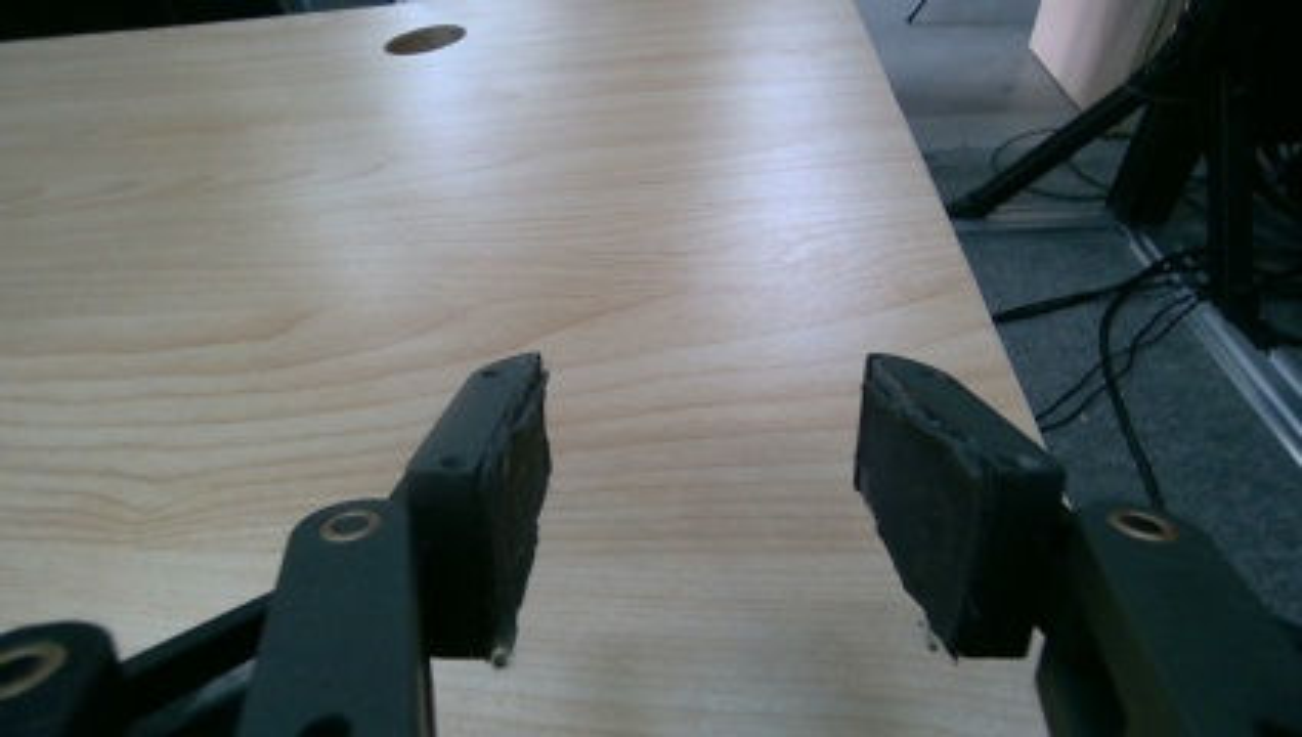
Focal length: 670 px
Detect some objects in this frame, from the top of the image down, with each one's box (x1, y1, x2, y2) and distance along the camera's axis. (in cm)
1. black tripod: [946, 0, 1296, 347], 87.2 cm
2. black cable: [1099, 258, 1170, 510], 90.7 cm
3. black cable: [992, 279, 1130, 326], 103.5 cm

